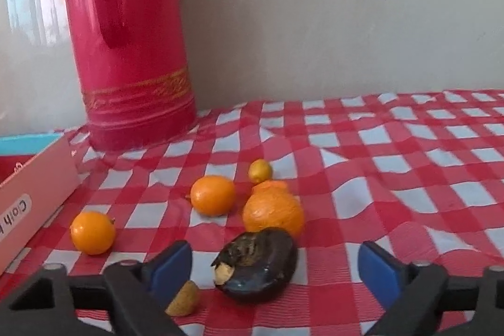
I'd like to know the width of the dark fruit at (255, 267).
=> Just about 47 mm.
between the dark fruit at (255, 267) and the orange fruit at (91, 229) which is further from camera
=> the orange fruit
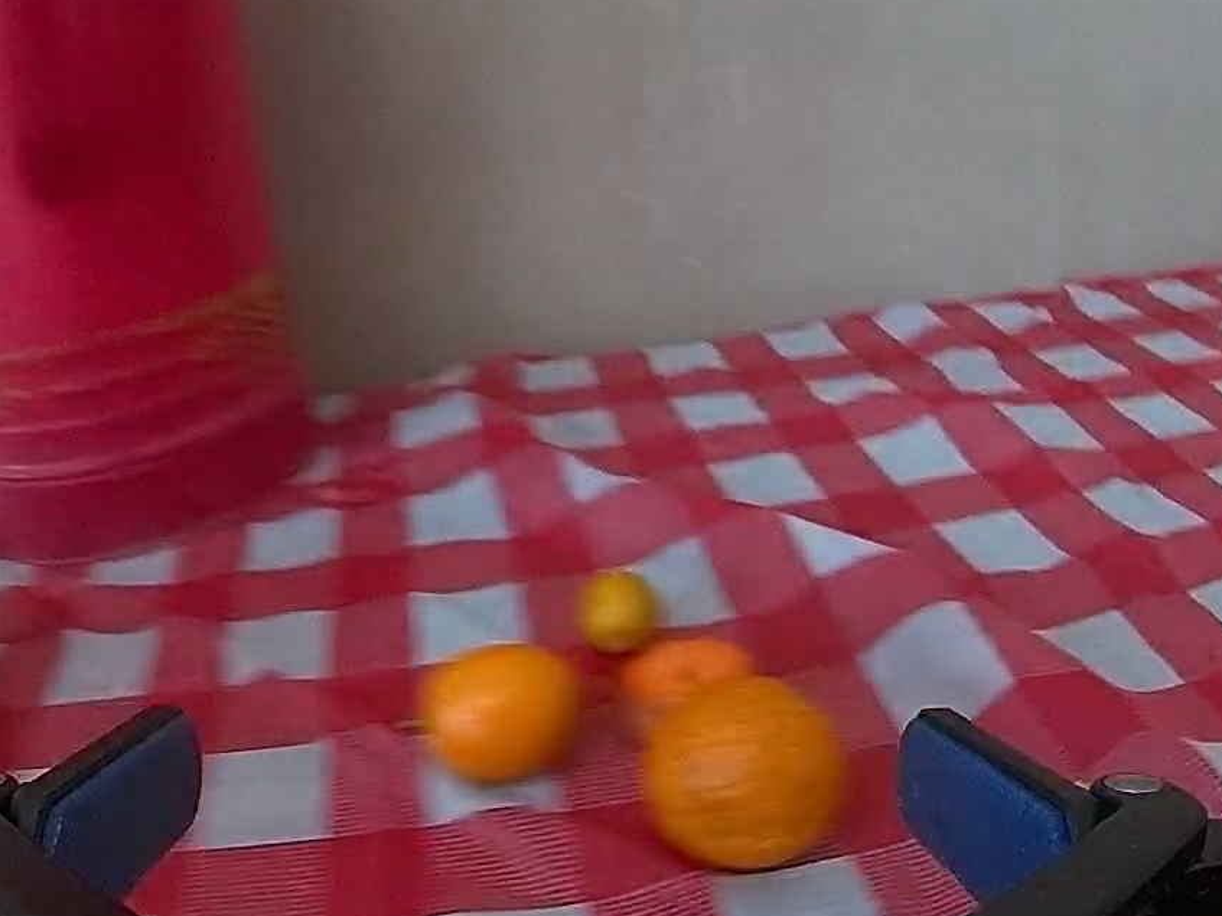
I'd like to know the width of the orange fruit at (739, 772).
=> Just about 40 mm.
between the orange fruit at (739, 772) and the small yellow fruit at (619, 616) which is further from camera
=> the small yellow fruit
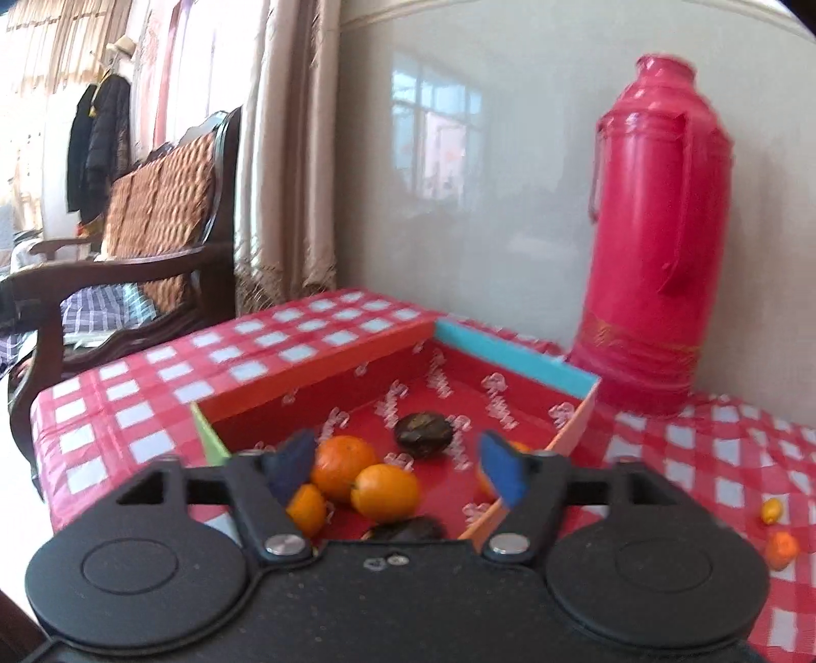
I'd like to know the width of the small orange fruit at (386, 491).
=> Just about 35 mm.
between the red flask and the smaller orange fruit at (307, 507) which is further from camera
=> the red flask
